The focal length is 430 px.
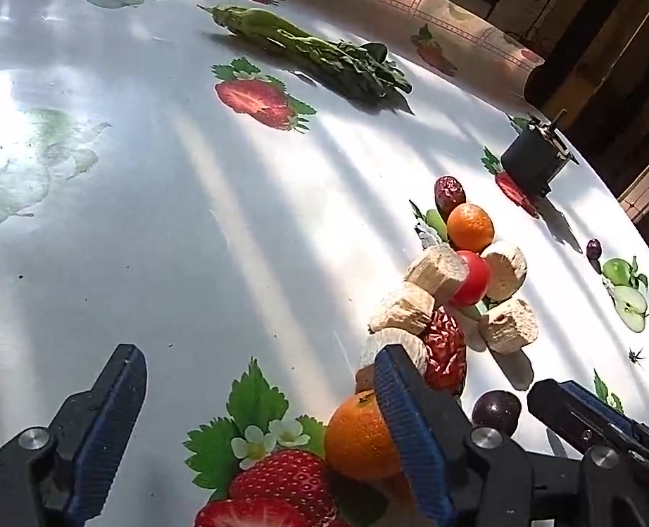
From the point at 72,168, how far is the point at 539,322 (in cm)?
30.4

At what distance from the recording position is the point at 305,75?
34.1 centimetres

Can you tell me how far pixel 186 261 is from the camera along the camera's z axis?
0.582 feet

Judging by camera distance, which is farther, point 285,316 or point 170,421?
point 285,316

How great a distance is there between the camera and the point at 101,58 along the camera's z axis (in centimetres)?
23.6

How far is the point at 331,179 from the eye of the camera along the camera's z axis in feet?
0.853

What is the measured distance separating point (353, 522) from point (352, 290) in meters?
0.110

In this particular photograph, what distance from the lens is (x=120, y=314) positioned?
149mm

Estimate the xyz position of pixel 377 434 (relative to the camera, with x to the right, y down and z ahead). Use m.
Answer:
(0.019, 0.057, 0.136)

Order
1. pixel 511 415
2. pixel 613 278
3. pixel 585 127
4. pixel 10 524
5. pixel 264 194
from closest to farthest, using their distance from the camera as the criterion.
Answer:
pixel 10 524 → pixel 511 415 → pixel 264 194 → pixel 613 278 → pixel 585 127

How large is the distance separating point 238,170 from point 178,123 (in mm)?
47

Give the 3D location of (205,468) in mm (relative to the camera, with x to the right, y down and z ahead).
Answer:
(-38, 71, 132)

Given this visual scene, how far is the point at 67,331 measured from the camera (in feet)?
0.443

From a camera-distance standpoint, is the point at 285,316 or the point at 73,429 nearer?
the point at 73,429

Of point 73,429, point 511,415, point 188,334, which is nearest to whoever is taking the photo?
point 73,429

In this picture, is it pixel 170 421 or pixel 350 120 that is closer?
pixel 170 421

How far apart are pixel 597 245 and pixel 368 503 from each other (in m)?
0.381

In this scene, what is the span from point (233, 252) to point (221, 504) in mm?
109

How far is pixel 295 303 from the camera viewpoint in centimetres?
19.2

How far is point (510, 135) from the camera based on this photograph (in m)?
0.506

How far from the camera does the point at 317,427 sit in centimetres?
16.1

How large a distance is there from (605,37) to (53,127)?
1.491m

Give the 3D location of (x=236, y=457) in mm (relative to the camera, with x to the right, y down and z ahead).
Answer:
(-29, 69, 140)
